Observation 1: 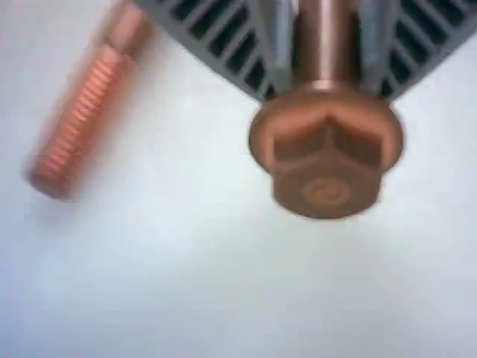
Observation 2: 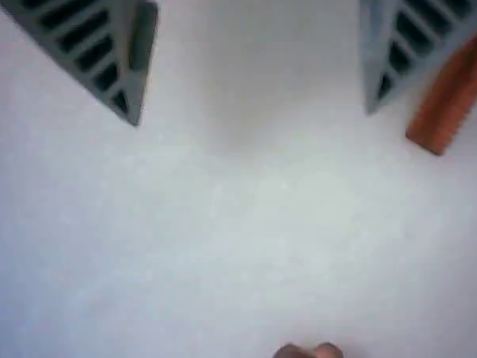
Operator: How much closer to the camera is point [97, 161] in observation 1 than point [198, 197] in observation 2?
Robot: 0.027 meters
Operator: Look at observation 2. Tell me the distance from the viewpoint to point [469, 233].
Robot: 0.164 meters
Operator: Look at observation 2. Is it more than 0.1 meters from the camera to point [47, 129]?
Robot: Yes
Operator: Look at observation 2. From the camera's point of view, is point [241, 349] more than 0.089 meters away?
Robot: Yes
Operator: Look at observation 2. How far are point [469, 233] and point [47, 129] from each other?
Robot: 0.208 meters
